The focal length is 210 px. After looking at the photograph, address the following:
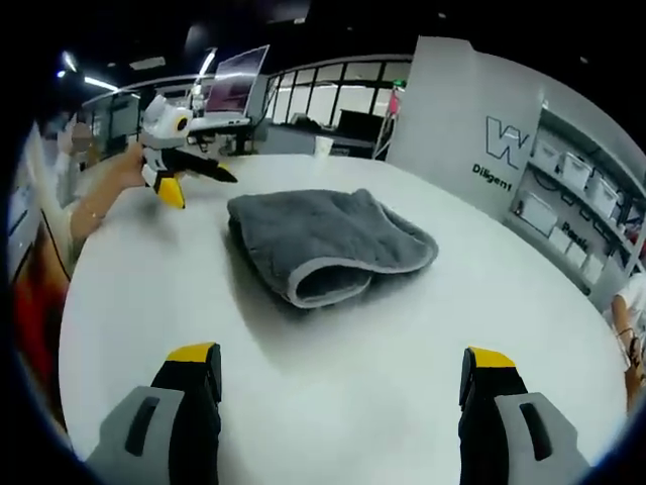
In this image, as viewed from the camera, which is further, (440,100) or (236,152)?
(440,100)

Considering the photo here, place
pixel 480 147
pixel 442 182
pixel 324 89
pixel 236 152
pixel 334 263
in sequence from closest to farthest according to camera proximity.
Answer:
pixel 334 263 → pixel 236 152 → pixel 480 147 → pixel 442 182 → pixel 324 89

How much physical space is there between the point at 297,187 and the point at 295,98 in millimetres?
5384

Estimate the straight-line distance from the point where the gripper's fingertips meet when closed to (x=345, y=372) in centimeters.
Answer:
4.2

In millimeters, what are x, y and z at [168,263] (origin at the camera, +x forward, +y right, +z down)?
(191, -189, 14)

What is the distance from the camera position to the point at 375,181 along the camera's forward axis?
0.656 meters

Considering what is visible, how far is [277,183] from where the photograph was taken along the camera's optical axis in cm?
45.9

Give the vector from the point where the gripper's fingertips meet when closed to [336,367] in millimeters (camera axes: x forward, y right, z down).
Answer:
(21, -9, 34)

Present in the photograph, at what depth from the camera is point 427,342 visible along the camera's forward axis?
0.183m

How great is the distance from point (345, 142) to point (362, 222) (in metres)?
2.340

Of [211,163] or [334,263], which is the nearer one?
[334,263]

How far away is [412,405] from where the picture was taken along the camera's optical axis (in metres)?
0.126

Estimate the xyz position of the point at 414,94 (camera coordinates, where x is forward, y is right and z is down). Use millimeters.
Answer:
(2029, 1021, -1986)

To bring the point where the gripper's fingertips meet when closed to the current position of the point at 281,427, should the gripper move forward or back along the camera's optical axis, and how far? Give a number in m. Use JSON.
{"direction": "back", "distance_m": 0.028}

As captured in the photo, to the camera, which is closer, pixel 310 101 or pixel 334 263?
pixel 334 263

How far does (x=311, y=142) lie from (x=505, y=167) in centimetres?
217.3

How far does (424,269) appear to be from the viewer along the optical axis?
0.289 metres

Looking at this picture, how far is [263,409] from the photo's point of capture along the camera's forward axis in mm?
108

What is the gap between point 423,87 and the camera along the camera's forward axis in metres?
1.915

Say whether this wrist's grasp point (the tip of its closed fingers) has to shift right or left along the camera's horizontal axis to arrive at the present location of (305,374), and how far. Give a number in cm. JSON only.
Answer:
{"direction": "left", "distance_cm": 3.2}

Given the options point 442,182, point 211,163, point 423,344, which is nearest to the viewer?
point 423,344

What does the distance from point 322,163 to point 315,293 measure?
663 mm

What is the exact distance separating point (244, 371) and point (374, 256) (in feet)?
0.497

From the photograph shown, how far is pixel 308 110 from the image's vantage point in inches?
163.01

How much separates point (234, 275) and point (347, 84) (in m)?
4.530

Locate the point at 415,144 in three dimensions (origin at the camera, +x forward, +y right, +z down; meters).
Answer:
(2.293, 1.018, -1.324)

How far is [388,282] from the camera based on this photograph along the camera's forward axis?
0.811 feet
